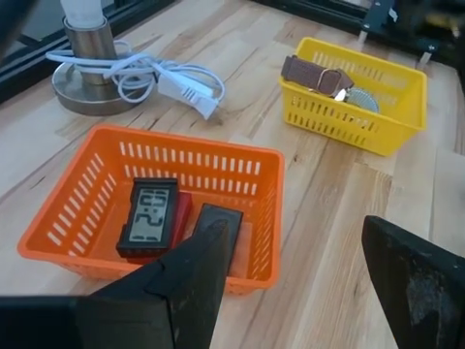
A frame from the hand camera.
Operator: Which direction, left or right, would you tug the small digital clock at <149, 215> to get it farther from the middle of the image?
Robot: left
Operator: Printing this photo line by line beginning at the top, would the small digital clock at <149, 215> start printing earlier than the brown strap at <315, 72>?
Robot: no
Operator: Would the claim 'the small digital clock at <149, 215> sits to the left of the brown strap at <315, 72> from the camera's view' be a mistake?
Robot: no
Operator: Suppose the planner flips the frame vertically. Which side, left or right, holds the brown strap at <315, 72>?
Robot: right
